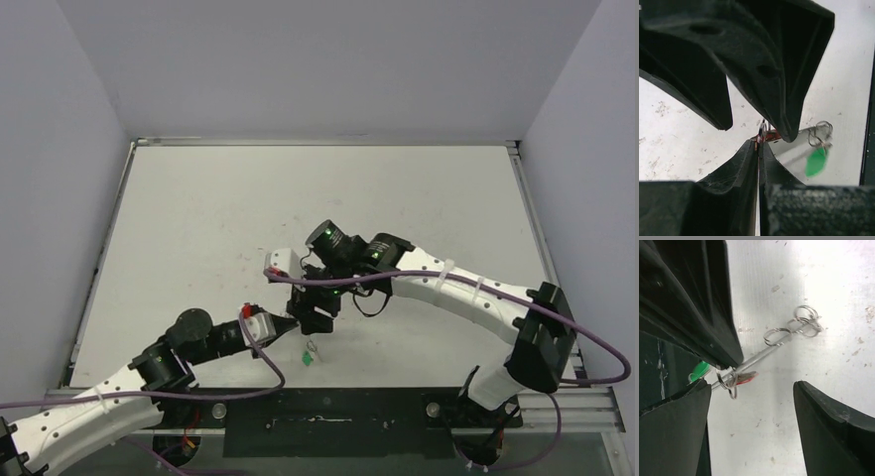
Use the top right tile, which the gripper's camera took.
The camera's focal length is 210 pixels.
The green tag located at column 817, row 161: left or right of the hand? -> My answer: right.
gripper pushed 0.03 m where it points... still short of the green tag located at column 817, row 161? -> yes
